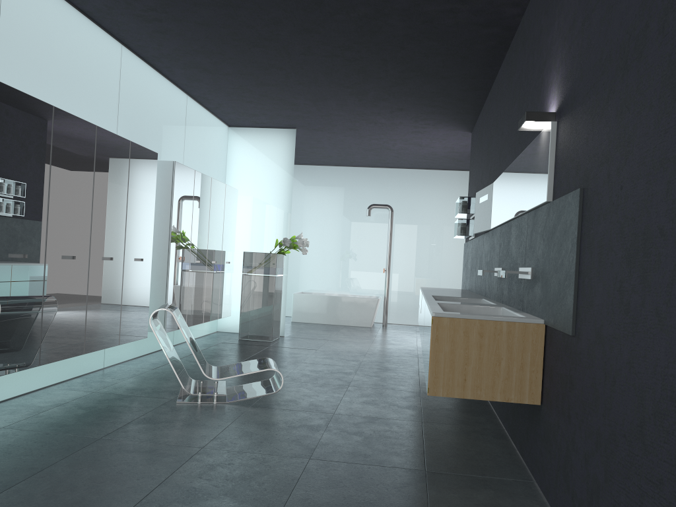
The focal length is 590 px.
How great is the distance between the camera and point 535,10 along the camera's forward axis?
4892 mm

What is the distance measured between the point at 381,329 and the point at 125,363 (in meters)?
6.72

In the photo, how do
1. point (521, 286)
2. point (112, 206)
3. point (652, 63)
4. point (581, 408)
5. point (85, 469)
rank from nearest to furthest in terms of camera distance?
point (652, 63), point (581, 408), point (85, 469), point (521, 286), point (112, 206)

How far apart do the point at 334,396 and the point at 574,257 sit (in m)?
3.45

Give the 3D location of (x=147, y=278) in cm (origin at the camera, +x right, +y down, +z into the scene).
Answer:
(-225, 15, 691)

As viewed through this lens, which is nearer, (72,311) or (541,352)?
(541,352)

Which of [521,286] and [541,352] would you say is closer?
[541,352]

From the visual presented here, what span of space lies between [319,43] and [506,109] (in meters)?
2.15

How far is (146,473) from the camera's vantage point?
12.0 feet

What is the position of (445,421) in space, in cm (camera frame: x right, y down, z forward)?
(98, 141, 532)

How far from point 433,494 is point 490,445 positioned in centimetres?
123

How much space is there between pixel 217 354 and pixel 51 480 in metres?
4.81

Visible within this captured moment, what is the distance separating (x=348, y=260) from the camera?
1432 centimetres

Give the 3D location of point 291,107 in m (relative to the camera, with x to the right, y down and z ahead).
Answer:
(-0.73, -2.49, 9.18)

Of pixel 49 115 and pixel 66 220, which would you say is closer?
pixel 49 115

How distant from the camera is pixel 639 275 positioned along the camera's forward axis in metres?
2.32

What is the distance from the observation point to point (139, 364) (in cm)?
722

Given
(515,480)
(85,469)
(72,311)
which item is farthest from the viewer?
(72,311)

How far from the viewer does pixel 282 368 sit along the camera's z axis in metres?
7.52

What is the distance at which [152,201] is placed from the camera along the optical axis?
6937mm

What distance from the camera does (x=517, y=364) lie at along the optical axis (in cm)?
384

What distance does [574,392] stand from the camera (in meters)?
3.12

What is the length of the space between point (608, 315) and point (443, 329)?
136 cm
